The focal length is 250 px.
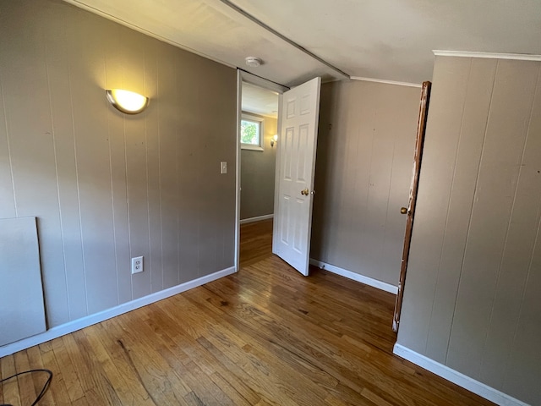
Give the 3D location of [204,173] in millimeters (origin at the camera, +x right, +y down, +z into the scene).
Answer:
(-619, -272, 2289)

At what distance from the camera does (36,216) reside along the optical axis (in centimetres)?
149

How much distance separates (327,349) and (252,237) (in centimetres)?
251

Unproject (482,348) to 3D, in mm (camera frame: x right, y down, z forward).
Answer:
(1168, 804, 1354)

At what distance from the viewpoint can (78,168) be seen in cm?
161

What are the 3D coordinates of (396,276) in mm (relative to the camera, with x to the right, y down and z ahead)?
(1238, 716, 2404)

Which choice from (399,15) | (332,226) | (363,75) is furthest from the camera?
(332,226)

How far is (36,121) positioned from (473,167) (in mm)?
2467

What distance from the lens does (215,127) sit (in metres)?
2.32

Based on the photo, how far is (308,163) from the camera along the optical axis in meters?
2.48

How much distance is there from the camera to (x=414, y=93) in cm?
216

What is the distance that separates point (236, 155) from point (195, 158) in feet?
1.53

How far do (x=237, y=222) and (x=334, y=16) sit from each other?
76.8 inches

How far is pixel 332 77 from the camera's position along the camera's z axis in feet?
8.09

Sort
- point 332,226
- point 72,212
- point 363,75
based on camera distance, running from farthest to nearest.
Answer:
point 332,226
point 363,75
point 72,212

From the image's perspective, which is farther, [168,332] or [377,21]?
[168,332]

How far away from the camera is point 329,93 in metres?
2.68

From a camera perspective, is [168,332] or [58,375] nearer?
[58,375]

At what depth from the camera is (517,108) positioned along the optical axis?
119 centimetres

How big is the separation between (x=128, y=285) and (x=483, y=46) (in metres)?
2.66

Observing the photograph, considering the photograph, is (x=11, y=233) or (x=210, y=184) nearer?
(x=11, y=233)

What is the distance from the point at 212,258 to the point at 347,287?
1.40m

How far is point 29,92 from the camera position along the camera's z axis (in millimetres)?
1400
